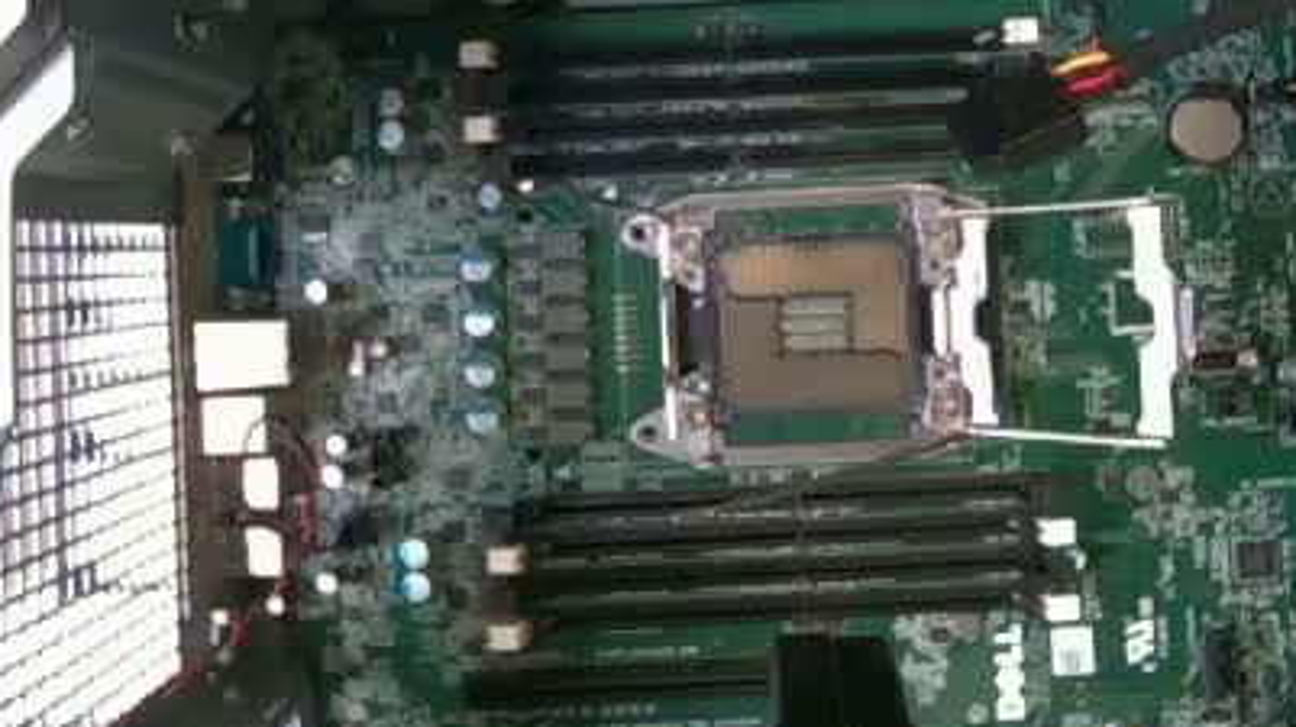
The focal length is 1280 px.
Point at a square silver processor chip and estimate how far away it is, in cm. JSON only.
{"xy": [822, 340], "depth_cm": 35.7}
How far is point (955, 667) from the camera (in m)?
0.355
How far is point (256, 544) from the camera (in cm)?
34.0
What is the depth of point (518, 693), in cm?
35.0
